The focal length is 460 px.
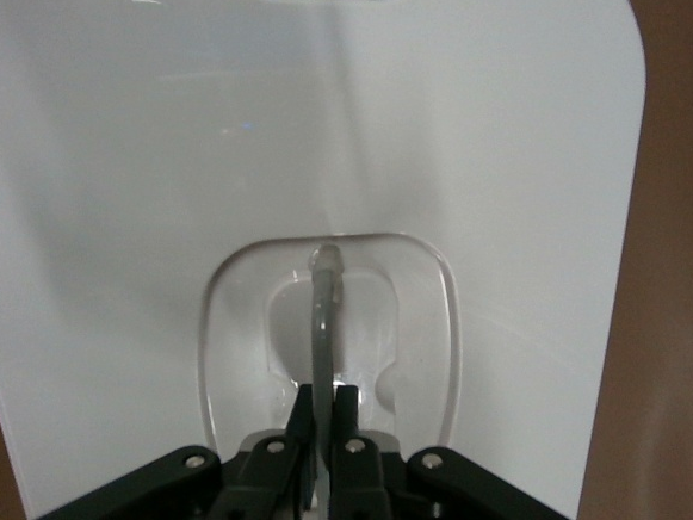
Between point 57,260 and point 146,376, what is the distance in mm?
55

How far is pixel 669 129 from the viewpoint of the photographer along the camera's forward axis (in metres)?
0.394

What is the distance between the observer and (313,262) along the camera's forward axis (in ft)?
0.585

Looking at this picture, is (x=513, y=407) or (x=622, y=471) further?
(x=622, y=471)

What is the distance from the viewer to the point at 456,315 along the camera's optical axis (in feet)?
0.630

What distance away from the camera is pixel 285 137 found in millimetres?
167

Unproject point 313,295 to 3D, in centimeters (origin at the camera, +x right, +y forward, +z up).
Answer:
(-1.1, 16.1, -1.2)

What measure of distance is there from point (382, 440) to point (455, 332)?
0.070m

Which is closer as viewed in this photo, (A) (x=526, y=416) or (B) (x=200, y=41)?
(B) (x=200, y=41)

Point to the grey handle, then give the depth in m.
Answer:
(322, 325), 0.148 m

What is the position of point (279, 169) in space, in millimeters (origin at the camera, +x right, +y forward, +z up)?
(-24, 170, 33)

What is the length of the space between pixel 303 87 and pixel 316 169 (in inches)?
1.14

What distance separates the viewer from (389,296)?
0.188 metres

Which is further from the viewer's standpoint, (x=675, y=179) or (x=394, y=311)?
(x=675, y=179)

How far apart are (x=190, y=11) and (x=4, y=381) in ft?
0.484

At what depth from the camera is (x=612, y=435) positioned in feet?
1.435

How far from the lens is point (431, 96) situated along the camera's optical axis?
0.544 feet

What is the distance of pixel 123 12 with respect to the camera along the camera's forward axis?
0.476ft
